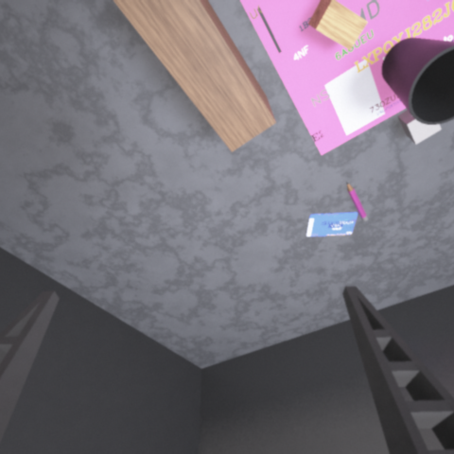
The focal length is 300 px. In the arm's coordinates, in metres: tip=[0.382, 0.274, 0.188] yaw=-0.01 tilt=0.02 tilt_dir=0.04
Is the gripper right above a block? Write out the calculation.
Block: pixel (203, 64)
Going straight down, the gripper lands at: (211, 73)
Gap right in the image ≈ -0.007 m
Gap up in the image ≈ 0.008 m
Image right, in the arm's axes = (cos(yaw), sin(yaw)) = (cos(-0.01), sin(-0.01)) = (1.000, -0.010)
Image up, in the arm's axes = (-sin(yaw), cos(yaw)) = (0.010, 1.000)
Move = gap right × image right + gap up × image up = -0.007 × (1.000, -0.010) + 0.008 × (0.010, 1.000) = (-0.007, 0.008) m
Goal = tip + move = (0.382, 0.274) + (-0.007, 0.008) = (0.375, 0.282) m
Distance to move = √((-0.007)² + 0.008²) = 0.011 m
Lined up (within 0.02 m)? 0.011 < 0.02, so yes
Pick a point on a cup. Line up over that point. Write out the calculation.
Cup: pixel (440, 80)
Going straight down, the gripper lands at: (211, 73)
Gap right in the image ≈ 0.269 m
Gap up in the image ≈ -0.023 m
Image right, in the arm's axes = (cos(yaw), sin(yaw)) = (cos(-0.01), sin(-0.01)) = (1.000, -0.010)
Image up, in the arm's axes = (-sin(yaw), cos(yaw)) = (0.010, 1.000)
Move = gap right × image right + gap up × image up = 0.269 × (1.000, -0.010) + (-0.023) × (0.010, 1.000) = (0.269, -0.026) m
Goal = tip + move = (0.382, 0.274) + (0.269, -0.026) = (0.651, 0.248) m
Distance to move = √(0.269² + (-0.026)²) = 0.270 m
Lined up already (within 0.02 m)? 0.270 ≥ 0.02, so no
